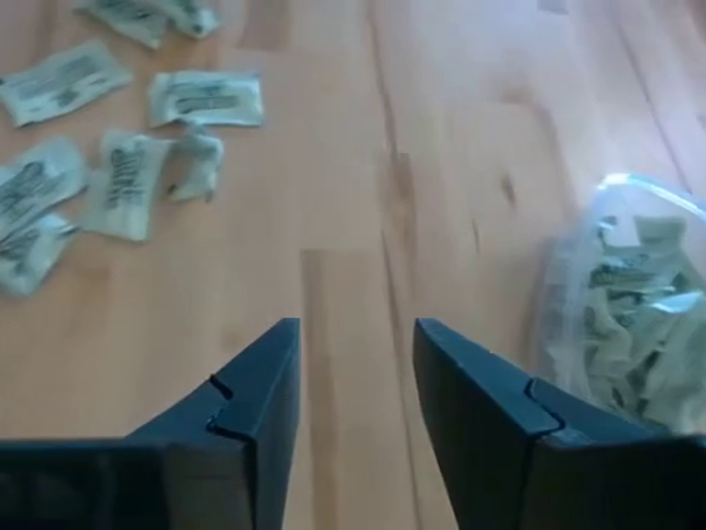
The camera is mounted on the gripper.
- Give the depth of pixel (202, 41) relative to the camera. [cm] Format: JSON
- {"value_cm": 27.0}
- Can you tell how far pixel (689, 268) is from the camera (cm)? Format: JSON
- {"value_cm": 24.2}
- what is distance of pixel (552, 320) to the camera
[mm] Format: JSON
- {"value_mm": 243}
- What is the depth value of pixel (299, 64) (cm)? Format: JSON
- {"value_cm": 28.4}
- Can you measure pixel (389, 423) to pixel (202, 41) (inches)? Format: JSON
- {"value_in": 9.1}
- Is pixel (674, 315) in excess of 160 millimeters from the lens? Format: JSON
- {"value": true}
